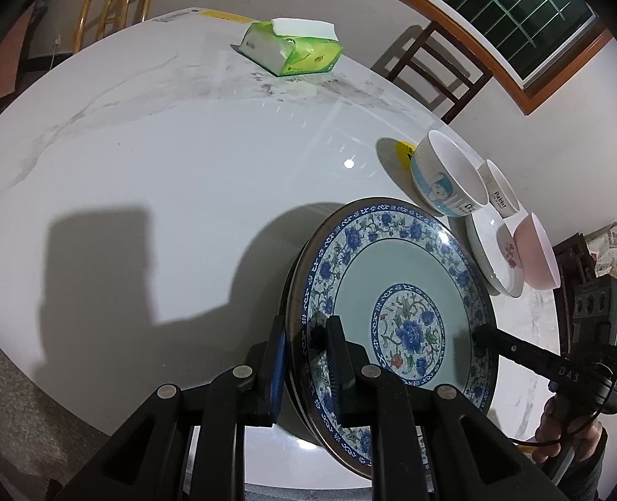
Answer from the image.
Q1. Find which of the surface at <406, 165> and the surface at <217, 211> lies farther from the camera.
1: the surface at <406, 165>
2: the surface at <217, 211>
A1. 1: the surface at <406, 165>

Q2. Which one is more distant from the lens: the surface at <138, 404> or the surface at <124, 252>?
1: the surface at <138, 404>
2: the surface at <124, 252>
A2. 2: the surface at <124, 252>

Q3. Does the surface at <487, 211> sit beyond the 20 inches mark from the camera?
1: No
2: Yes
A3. 1: No

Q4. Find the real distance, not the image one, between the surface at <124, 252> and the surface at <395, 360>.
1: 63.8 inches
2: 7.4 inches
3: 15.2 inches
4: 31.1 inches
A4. 2: 7.4 inches

